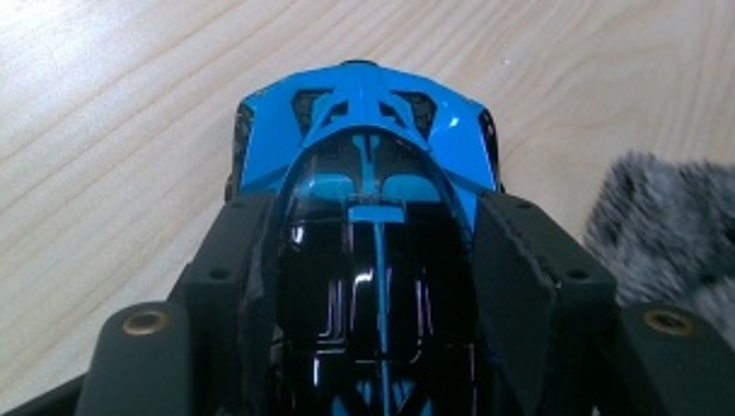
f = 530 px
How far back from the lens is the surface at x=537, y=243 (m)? 0.079
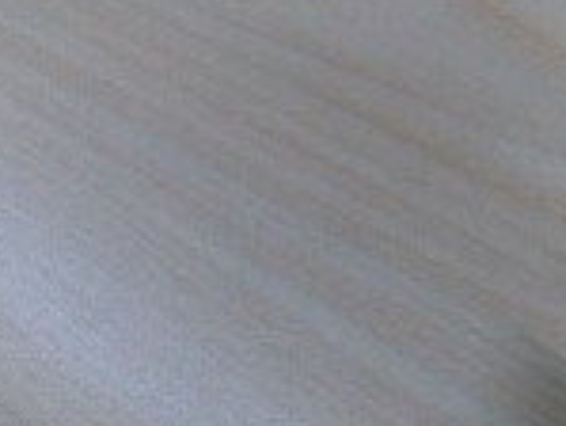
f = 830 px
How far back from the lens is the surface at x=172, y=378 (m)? 0.100
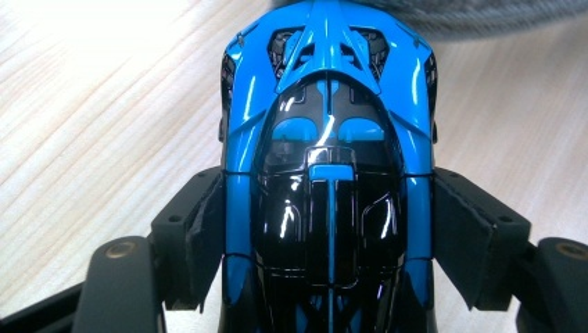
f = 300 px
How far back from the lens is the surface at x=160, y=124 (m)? 0.165
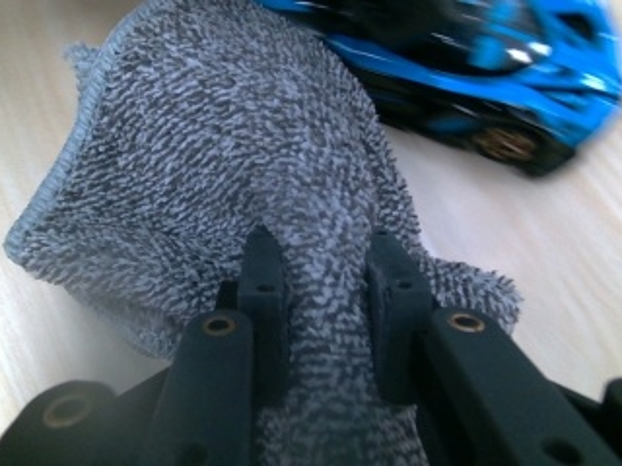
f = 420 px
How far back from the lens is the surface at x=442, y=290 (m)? 0.088
